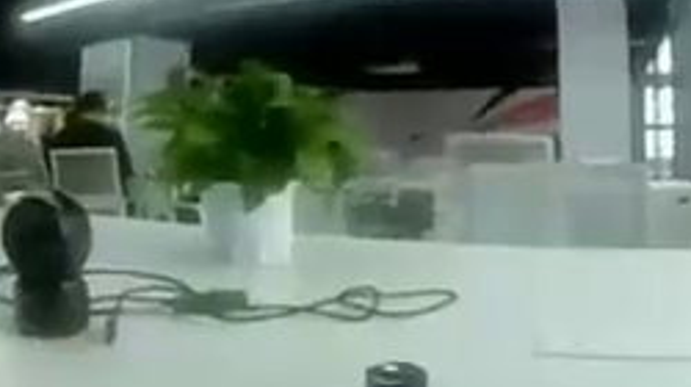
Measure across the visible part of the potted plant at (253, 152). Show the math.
Actual span: about 26.2 cm
Opposite edges: (196, 192), (332, 98)
Apparent span = sqrt((332 - 196)^2 + (192 - 98)^2) = 165 px
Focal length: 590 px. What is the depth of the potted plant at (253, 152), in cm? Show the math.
Distance = focal length * actual span / apparent span = 590 * 26.2 / 165 = 93.7 cm
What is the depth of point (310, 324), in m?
0.59
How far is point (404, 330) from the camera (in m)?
0.58
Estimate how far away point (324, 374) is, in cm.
45.3
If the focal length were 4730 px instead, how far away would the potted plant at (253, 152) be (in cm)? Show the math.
Distance = focal length * actual span / apparent span = 4730 * 26.2 / 165 = 751.1 cm
